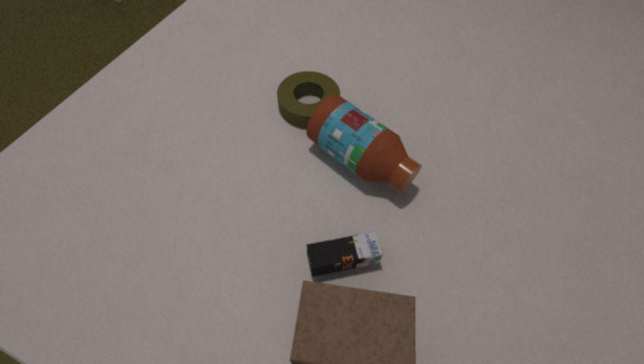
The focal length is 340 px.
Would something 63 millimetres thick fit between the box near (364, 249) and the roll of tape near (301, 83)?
yes

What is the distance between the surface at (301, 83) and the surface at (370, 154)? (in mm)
approximately 129 millimetres

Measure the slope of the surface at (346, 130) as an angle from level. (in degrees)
approximately 31 deg

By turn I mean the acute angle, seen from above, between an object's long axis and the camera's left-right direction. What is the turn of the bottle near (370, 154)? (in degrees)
approximately 43 deg

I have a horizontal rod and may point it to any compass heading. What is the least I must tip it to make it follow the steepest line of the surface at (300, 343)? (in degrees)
approximately 0 deg

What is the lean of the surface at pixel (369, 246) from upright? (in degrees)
approximately 90 deg

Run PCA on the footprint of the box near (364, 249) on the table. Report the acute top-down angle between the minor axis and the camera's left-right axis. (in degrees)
approximately 75 deg

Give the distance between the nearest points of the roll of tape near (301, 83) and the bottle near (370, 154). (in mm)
approximately 6 millimetres

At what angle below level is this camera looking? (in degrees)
approximately 58 deg

